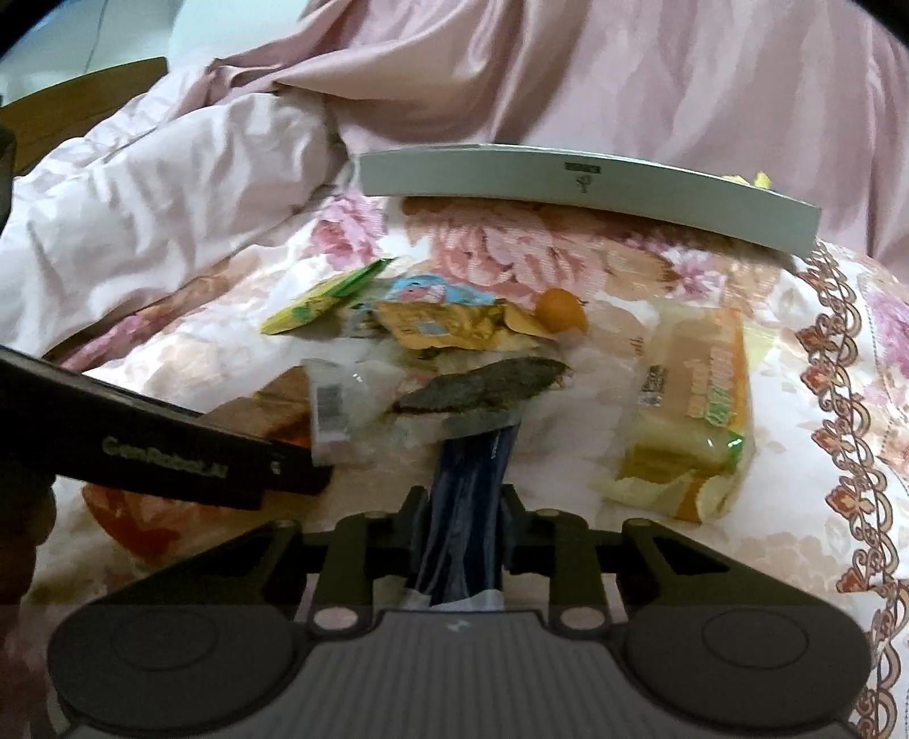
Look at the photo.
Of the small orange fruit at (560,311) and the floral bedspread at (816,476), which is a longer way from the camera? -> The small orange fruit
